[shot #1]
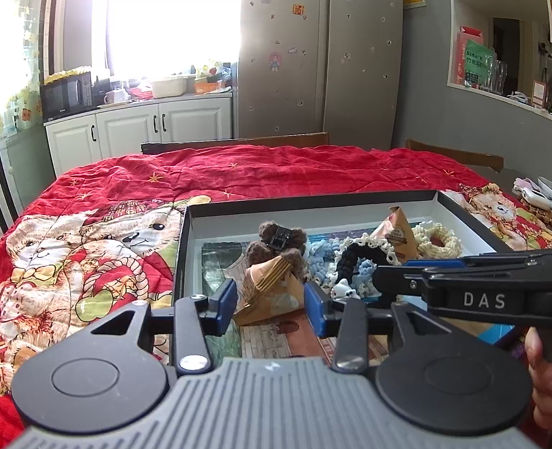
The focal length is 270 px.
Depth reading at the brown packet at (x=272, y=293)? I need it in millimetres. 166
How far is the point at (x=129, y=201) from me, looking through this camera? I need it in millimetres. 335
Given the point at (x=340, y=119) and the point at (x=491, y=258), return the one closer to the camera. point at (x=491, y=258)
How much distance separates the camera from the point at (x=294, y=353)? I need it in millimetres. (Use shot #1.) 161
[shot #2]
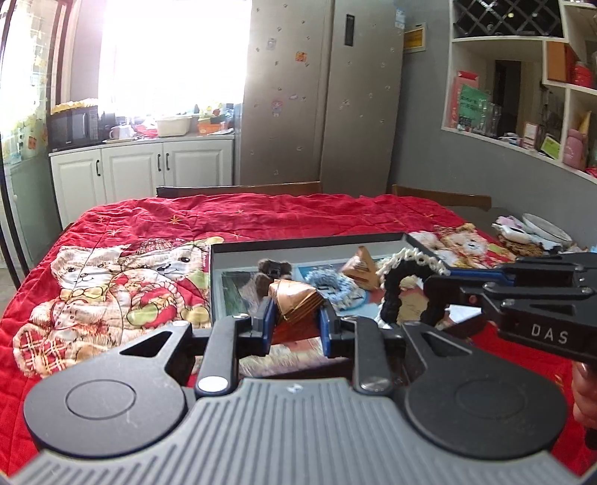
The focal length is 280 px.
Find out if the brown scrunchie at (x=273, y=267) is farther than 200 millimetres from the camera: yes
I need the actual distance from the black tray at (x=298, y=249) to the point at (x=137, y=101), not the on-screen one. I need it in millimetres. 2103
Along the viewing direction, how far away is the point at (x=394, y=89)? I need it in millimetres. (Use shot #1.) 1290
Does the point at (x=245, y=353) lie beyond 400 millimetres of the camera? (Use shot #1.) no
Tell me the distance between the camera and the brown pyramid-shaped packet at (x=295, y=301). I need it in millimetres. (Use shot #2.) 146
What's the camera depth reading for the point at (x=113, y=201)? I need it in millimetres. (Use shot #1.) 330
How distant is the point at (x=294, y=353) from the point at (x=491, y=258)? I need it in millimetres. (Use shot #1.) 151
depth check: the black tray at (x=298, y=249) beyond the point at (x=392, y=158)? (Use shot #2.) no
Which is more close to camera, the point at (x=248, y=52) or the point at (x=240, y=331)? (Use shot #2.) point at (x=240, y=331)
